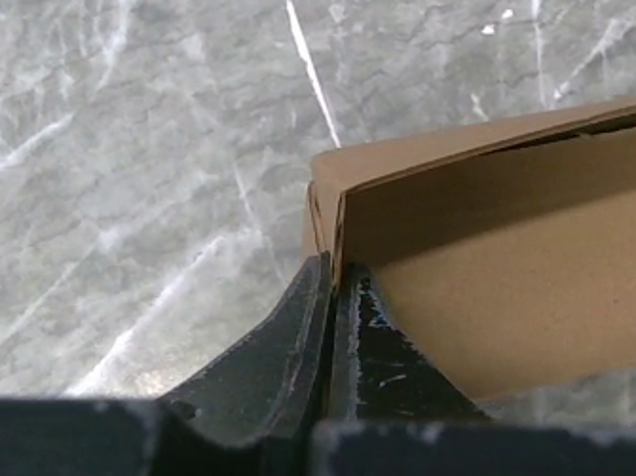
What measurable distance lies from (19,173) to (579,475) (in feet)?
0.82

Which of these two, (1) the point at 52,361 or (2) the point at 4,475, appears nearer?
(2) the point at 4,475

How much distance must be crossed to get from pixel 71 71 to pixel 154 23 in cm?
3.4

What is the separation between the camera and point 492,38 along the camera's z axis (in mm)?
271

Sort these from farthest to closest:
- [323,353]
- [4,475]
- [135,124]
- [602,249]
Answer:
[135,124]
[602,249]
[323,353]
[4,475]

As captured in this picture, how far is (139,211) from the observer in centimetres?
25.1

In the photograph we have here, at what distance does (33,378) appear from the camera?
23.7 centimetres

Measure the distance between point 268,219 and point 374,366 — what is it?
0.16 meters

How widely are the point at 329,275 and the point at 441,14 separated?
0.563 feet

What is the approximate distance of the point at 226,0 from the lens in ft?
0.89

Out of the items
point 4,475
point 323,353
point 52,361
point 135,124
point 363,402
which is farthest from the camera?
point 135,124

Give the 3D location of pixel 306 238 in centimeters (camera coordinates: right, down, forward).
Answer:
(-0.3, 0.0, 23.1)

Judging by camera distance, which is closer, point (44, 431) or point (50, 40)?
point (44, 431)

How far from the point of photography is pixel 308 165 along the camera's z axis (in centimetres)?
25.6

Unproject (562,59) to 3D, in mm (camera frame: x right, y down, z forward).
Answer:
(92, -67, 269)

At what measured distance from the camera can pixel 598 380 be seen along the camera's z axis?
9.41 inches

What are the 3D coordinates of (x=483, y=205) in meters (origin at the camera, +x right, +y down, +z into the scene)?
(0.037, -0.007, 0.163)

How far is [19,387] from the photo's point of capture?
0.774ft

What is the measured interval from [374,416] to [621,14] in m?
0.25

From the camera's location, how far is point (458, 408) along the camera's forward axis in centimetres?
7.9

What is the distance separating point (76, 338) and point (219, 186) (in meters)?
0.07

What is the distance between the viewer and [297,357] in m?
0.10

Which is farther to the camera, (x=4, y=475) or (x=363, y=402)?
(x=363, y=402)
